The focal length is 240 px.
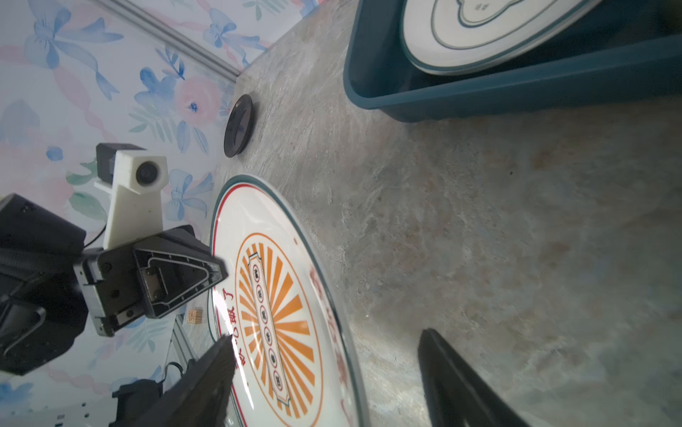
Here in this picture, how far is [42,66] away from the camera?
522 millimetres

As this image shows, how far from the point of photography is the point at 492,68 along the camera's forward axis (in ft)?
0.62

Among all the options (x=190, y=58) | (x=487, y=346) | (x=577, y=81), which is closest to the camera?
(x=577, y=81)

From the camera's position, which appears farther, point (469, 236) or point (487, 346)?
point (469, 236)

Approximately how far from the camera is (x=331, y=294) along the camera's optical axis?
89mm

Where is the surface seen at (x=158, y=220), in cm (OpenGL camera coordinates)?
(-15.5, -0.6, -22.6)

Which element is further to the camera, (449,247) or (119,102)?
(119,102)

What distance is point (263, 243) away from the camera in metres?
0.14

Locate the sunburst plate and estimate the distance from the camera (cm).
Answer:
(272, 307), 14.2 cm

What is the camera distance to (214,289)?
0.21 m

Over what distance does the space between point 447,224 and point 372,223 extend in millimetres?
79

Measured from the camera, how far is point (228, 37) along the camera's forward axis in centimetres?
62.9

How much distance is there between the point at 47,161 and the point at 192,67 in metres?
0.41

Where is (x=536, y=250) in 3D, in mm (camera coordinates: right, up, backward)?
(146, -24, -163)

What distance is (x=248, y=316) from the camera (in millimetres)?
174

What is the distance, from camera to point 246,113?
57.5 cm

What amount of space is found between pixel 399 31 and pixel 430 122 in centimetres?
10.6

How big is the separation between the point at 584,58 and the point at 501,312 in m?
0.15
